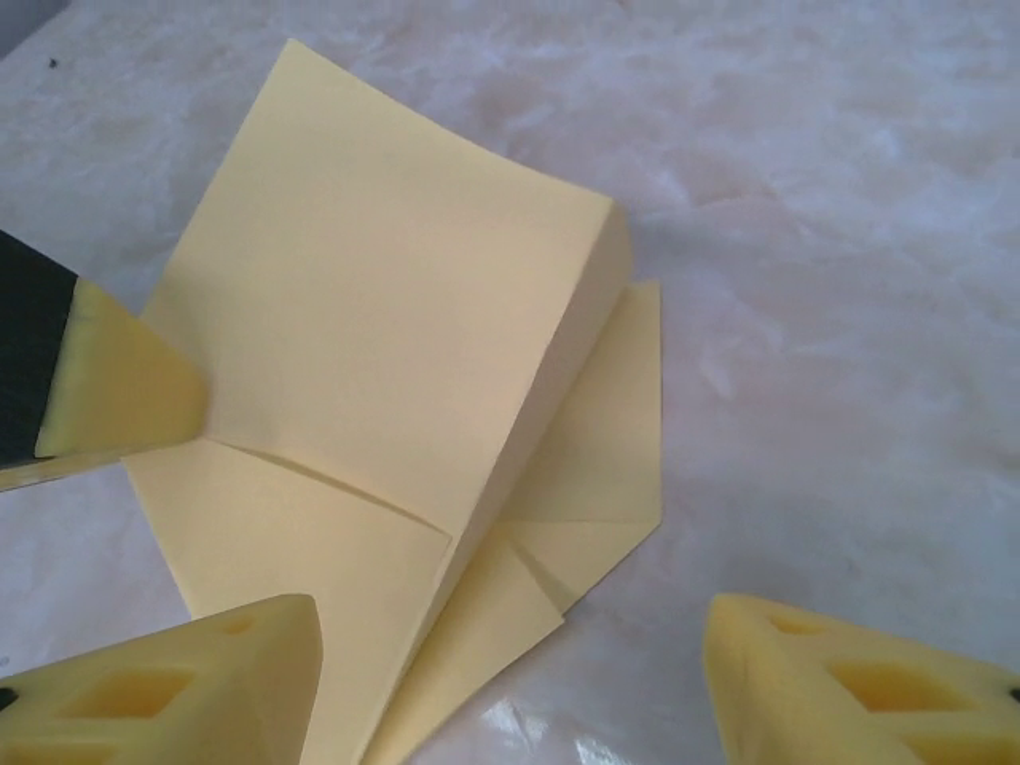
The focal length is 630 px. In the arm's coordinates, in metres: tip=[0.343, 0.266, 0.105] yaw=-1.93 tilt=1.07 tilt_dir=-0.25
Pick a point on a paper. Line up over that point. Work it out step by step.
Paper: at (391, 298)
Where the gripper would land: (581, 712)
Gap right in the picture ≈ -0.031 m
Gap up in the picture ≈ 0.079 m
Picture right, in the arm's axes = (cos(yaw), sin(yaw)) = (cos(-1.93), sin(-1.93)) = (-0.352, -0.936)
Picture up, in the arm's axes = (-sin(yaw), cos(yaw)) = (0.936, -0.352)
Move = gap right × picture right + gap up × picture up = -0.031 × (-0.352, -0.936) + 0.079 × (0.936, -0.352) = (0.085, 0.001) m
Target = tip + move = (0.343, 0.266) + (0.085, 0.001) = (0.428, 0.267) m
Length of the move = √(0.085² + 0.001²) = 0.085 m
Lined up before moving (within 0.02 m)? 0.085 ≥ 0.02, so no
